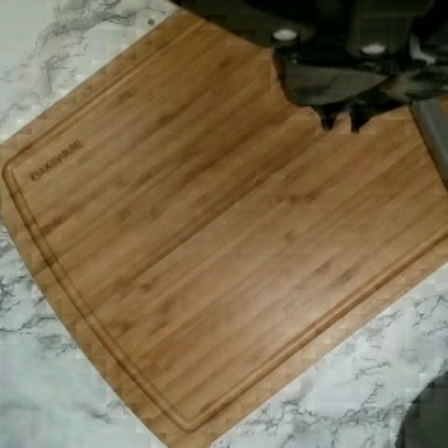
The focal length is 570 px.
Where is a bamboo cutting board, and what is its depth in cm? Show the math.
Pixel: (211, 243)
Edge pixels: (118, 60), (332, 346)
Size in the image = √((332 − 118)² + (346 − 60)²) = 357 px
Real size ≈ 28.7 cm
Depth = focal length × real size / size in the image = 570 × 28.7 / 357 = 45.8 cm
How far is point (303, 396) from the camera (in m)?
0.457
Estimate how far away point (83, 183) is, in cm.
47.1
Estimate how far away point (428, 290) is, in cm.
45.9
